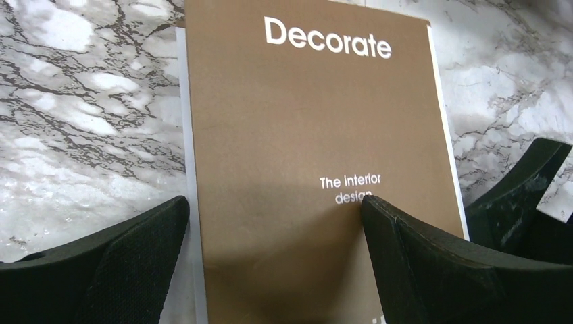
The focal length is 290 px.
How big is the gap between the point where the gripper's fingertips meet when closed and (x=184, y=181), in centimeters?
4.9

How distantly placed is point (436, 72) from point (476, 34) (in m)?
0.15

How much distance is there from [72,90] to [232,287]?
120 millimetres

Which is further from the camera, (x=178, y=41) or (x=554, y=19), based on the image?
(x=554, y=19)

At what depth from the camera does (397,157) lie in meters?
0.17

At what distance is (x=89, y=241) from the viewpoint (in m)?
0.09

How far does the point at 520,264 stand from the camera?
0.205ft

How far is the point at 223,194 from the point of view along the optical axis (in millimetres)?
125

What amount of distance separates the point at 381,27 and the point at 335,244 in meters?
0.13

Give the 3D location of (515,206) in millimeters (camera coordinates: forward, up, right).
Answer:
(207, -29, 161)

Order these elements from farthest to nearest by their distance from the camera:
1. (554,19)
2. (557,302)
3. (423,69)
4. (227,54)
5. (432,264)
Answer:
(554,19)
(423,69)
(227,54)
(432,264)
(557,302)

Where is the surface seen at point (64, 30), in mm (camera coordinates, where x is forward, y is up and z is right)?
(142, 66, -110)

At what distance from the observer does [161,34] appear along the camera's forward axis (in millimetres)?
161

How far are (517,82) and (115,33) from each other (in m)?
0.37

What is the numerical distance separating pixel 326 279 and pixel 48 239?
12.6cm

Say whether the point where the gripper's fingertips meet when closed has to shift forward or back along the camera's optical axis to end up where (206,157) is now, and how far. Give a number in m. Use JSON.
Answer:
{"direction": "back", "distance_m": 0.025}

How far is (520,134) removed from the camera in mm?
295

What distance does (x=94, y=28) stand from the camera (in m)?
0.15

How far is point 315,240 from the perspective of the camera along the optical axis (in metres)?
0.14

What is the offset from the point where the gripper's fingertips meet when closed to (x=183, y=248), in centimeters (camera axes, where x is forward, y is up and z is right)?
(0.1, -2.4, -4.7)

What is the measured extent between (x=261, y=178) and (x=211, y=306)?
0.186 feet

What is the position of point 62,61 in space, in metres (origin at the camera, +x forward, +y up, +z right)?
(0.139, 0.050, -0.109)

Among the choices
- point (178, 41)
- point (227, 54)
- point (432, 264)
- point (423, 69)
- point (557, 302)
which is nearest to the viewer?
point (557, 302)

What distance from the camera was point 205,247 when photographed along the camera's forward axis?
12.1cm

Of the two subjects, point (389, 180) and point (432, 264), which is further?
point (389, 180)

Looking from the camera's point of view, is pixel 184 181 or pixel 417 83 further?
pixel 417 83

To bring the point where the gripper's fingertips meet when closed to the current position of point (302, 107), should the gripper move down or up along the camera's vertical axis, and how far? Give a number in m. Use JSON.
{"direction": "up", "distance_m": 0.047}
